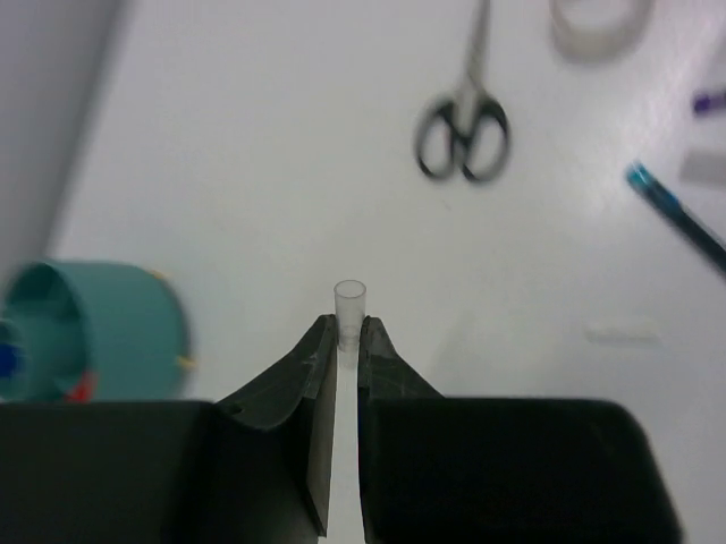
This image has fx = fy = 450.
From where the picture was taken, the spot at pixel (96,304) is about 32.3 centimeters away.
From where the picture was taken, the spot at pixel (166,456) is about 3.3 centimeters away.
The segment joining the spot at pixel (438,176) and the spot at pixel (96,304) has a length of 26.2 centimeters.
Measured from the camera, the spot at pixel (378,377) is 9.2 centimeters away.
Of the spot at pixel (203,508) and the spot at pixel (191,207), the one with the larger depth is the spot at pixel (191,207).
From the look of it, the spot at pixel (438,176) is 28.6 centimeters from the camera.
From the lens, the spot at pixel (251,354) is about 36.4 centimeters away.
